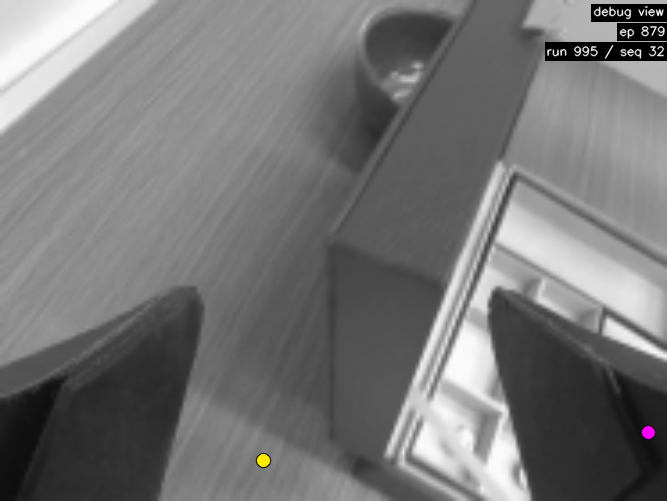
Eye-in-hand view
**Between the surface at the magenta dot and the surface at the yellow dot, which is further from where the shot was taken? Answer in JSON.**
{"answer": "surface at the yellow dot"}

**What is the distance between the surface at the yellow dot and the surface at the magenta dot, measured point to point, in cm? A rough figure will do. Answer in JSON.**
{"answer_cm": 25}

